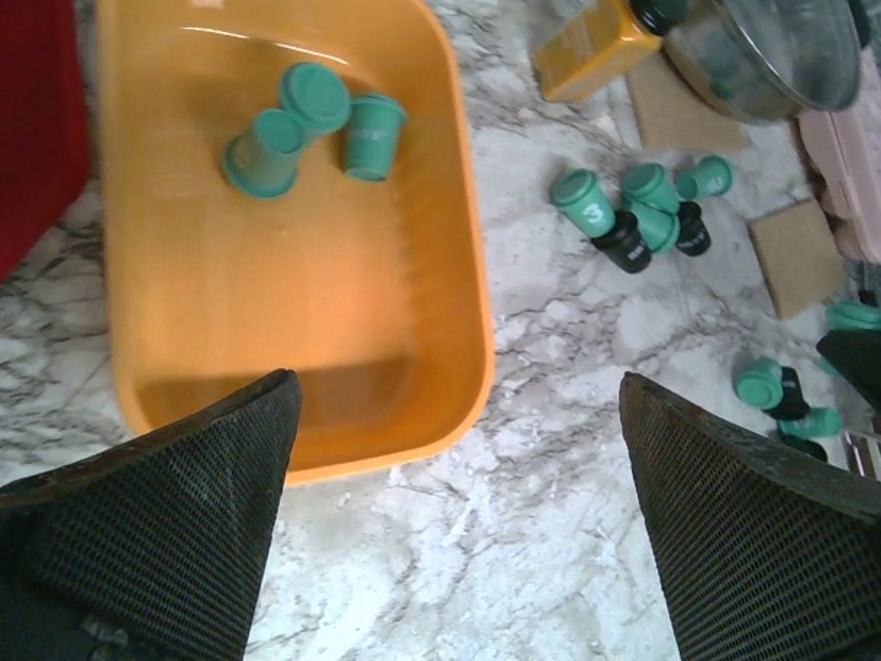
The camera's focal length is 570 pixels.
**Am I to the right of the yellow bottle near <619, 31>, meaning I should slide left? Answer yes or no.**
No

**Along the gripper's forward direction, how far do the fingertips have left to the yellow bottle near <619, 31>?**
288 millimeters

